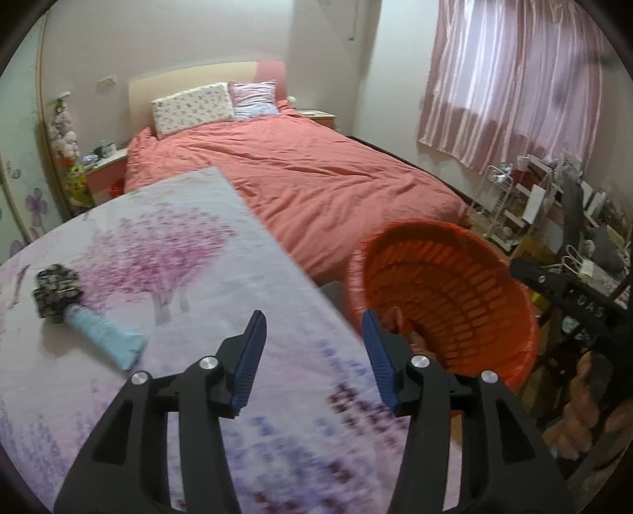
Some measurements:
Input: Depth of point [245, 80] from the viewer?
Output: 5.7 feet
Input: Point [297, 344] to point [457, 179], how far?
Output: 8.5 feet
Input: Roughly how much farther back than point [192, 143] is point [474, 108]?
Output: 0.8 feet
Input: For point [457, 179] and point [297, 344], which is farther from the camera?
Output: Point [457, 179]
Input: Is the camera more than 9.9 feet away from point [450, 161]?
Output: No
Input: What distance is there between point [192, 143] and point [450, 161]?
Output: 7.7 feet
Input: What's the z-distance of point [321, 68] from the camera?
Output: 7.0 feet
